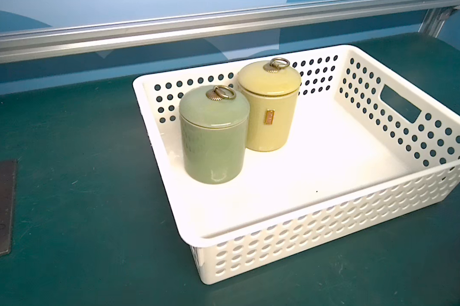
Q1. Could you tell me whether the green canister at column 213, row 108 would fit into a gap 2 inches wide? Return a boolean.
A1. false

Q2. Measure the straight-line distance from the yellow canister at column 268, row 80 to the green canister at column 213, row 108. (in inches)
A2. approximately 3.3 inches

